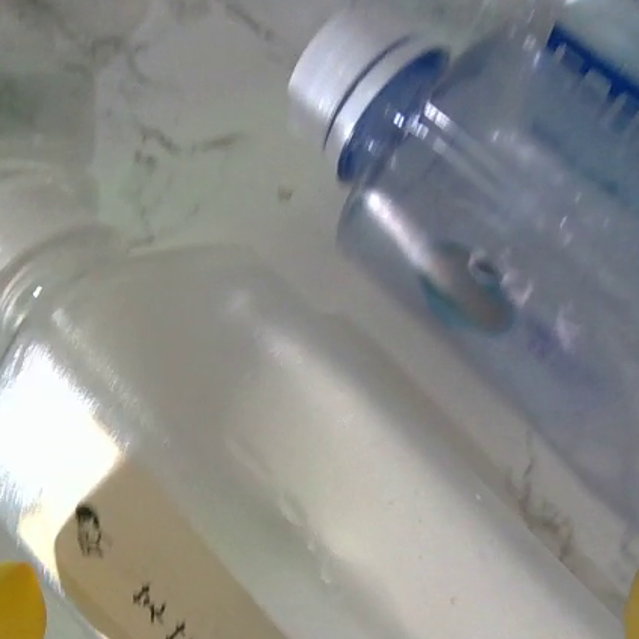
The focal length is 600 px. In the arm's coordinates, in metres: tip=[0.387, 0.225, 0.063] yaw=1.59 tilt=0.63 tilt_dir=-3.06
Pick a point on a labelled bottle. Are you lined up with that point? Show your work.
Labelled bottle: pixel (393, 603)
Going straight down, the gripper lands at: (344, 560)
Gap right in the image ≈ 0.012 m
Gap up in the image ≈ -0.010 m
Image right, in the arm's axes = (cos(yaw), sin(yaw)) = (cos(1.59), sin(1.59)) = (-0.019, 1.000)
Image up, in the arm's axes = (-sin(yaw), cos(yaw)) = (-1.000, -0.019)
Move = gap right × image right + gap up × image up = 0.012 × (-0.019, 1.000) + (-0.010) × (-1.000, -0.019) = (0.010, 0.012) m
Target = tip + move = (0.387, 0.225) + (0.010, 0.012) = (0.397, 0.237) m
Length of the move = √(0.010² + 0.012²) = 0.016 m
Lined up (within 0.02 m)? 0.016 < 0.02, so yes
